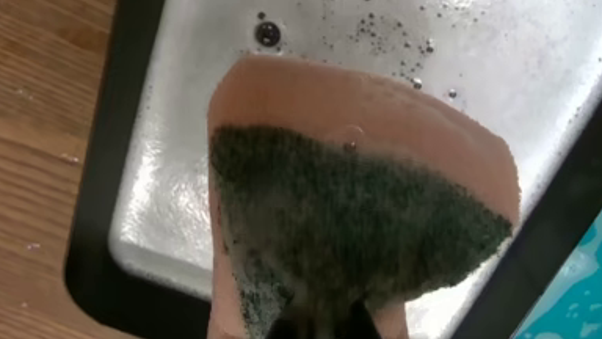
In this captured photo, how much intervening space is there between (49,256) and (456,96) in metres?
0.223

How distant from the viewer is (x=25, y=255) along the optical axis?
0.279 meters

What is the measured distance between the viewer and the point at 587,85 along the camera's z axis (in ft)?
0.648

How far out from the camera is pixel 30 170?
0.255 metres

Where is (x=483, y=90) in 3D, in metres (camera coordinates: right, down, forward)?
(0.075, -0.032, 0.203)

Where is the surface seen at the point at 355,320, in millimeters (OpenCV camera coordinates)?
(9, 24, 82)

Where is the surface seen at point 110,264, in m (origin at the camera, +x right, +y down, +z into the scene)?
(-0.092, 0.046, 0.253)

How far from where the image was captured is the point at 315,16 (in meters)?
0.199

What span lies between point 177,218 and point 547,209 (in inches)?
6.62

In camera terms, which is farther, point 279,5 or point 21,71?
point 21,71

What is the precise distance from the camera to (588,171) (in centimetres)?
19.8

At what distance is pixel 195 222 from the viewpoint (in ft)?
0.811

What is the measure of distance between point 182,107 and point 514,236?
16.0 centimetres

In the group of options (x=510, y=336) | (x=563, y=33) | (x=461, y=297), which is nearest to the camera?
(x=563, y=33)

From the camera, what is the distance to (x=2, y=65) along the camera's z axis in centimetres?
23.3

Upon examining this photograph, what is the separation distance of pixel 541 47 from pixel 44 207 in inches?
9.63

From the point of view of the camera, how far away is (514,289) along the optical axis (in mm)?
222

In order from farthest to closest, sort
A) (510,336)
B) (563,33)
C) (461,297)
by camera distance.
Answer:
(461,297)
(510,336)
(563,33)

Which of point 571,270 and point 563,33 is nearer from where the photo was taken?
point 563,33

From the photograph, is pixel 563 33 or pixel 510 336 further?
pixel 510 336

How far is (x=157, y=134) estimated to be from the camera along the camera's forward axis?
22.9 centimetres
